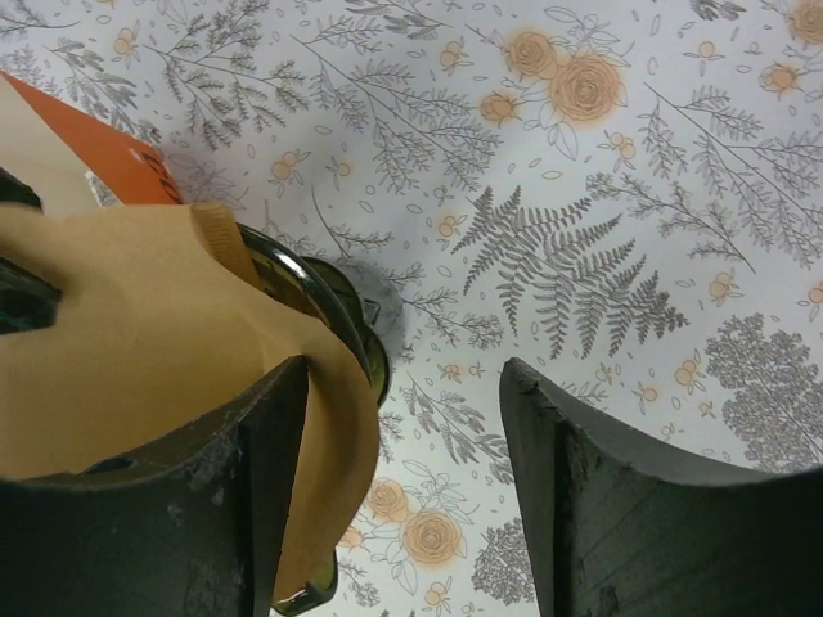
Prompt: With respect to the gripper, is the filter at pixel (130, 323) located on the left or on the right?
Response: My answer: left.

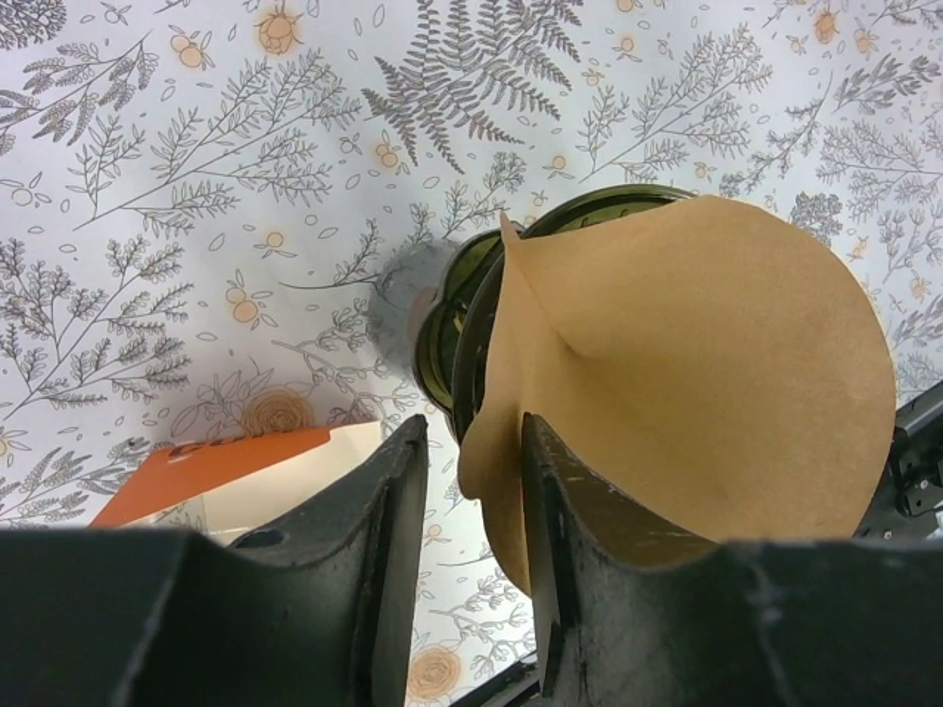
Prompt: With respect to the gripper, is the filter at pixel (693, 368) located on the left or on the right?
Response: My answer: right.

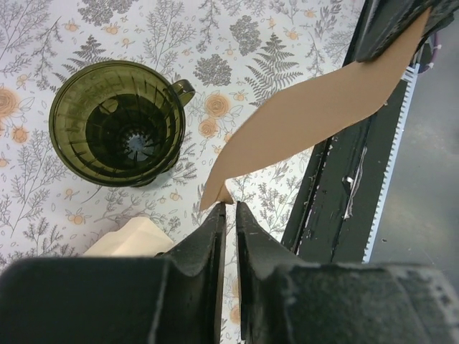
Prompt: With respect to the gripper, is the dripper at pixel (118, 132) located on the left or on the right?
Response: My answer: left.

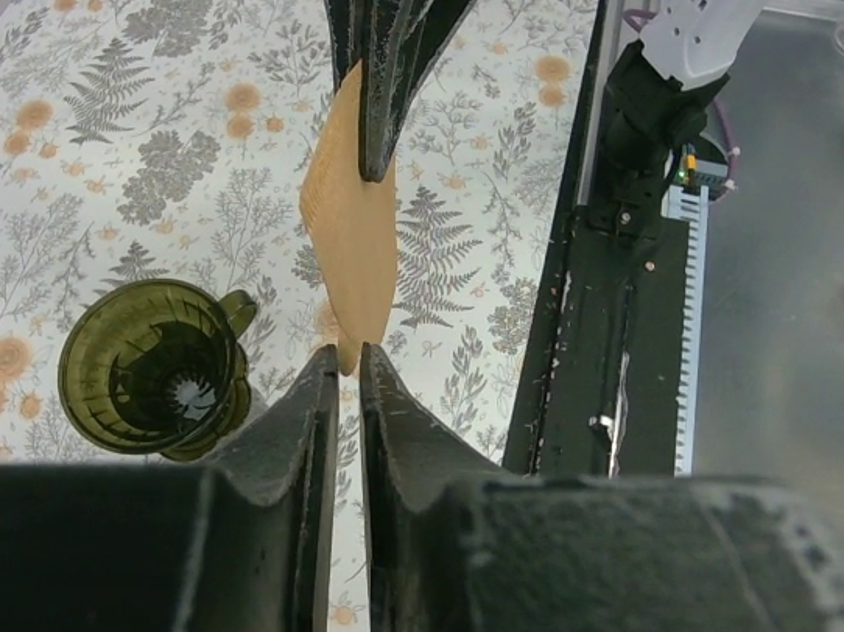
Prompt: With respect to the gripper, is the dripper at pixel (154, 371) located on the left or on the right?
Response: My answer: left.

